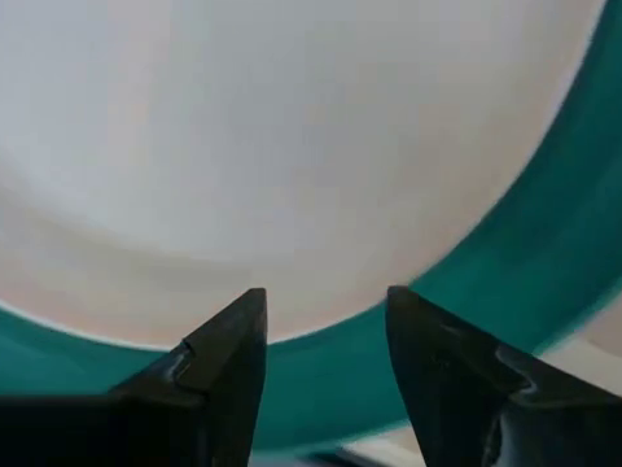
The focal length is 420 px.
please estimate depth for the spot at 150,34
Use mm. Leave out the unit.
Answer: 105
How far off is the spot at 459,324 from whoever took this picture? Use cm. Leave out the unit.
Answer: 7.8
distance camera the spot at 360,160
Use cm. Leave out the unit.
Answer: 11.6
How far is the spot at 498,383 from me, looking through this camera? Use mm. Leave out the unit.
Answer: 64
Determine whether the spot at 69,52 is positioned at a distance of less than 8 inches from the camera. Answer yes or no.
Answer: Yes
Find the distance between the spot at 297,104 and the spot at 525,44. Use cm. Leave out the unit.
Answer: 5.5
